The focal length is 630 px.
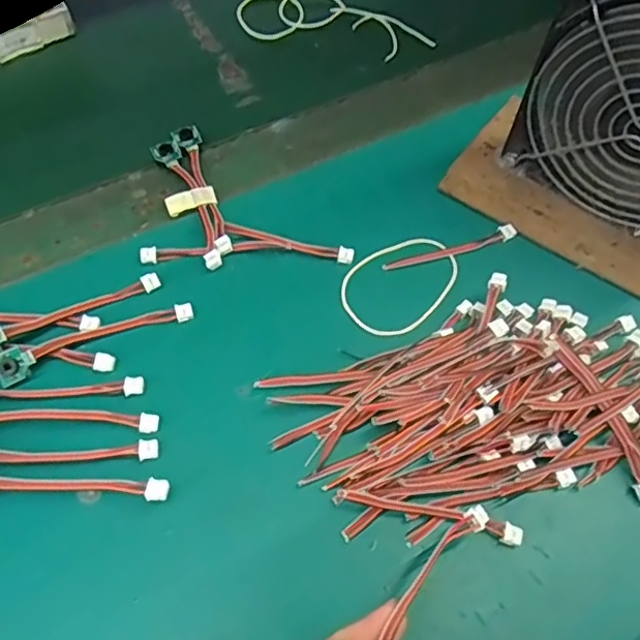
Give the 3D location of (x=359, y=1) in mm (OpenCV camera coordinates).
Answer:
(28, -226, 444)

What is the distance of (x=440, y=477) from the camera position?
26.6 centimetres

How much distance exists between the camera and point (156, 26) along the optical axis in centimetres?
42.7

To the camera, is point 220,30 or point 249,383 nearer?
point 249,383

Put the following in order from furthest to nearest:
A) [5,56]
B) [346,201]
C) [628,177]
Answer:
[5,56]
[346,201]
[628,177]

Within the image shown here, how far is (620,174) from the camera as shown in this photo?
317 mm

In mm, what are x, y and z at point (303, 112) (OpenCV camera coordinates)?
(-10, -128, 386)

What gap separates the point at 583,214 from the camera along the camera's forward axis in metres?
0.35

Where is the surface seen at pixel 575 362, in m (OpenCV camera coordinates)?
(0.116, 0.019, 0.283)

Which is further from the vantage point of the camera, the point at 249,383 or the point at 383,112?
the point at 383,112

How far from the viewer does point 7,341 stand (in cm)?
28.6

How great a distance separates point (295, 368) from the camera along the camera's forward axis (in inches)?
11.68

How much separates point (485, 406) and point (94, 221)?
22.1cm

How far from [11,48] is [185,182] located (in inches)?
6.50

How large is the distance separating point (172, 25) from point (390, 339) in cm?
28.0

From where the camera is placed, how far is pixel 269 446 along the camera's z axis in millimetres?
277

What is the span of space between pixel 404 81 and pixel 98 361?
263mm

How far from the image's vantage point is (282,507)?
265 mm

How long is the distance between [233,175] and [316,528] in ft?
0.65

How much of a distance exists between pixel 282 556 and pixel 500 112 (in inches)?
11.31

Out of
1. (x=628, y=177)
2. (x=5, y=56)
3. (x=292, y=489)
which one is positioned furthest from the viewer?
(x=5, y=56)

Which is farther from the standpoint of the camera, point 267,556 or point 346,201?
point 346,201

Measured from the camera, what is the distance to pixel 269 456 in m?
0.28
